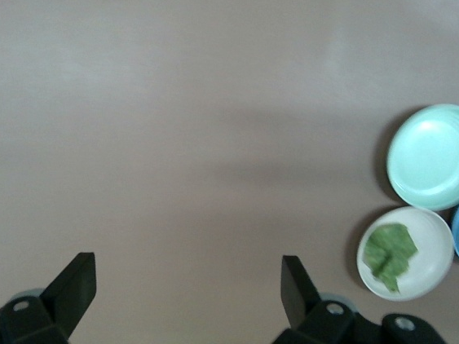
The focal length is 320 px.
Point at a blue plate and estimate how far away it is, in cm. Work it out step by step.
Pixel: (428, 148)
Opposite edges: (426, 108), (426, 208)
Size in pixels = 208 - 108 = 100 px
True size ~ 19.5 cm
Distance from the camera = focal length * true size / size in pixels = 320 * 19.5 / 100 = 62.4 cm
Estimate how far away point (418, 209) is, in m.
0.61
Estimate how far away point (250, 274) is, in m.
0.62
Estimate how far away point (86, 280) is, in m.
0.14
